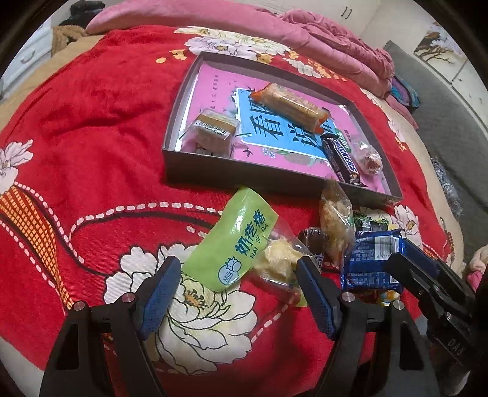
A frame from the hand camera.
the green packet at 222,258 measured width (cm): 3.4
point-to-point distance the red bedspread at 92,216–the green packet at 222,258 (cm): 9.6
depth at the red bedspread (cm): 10.1
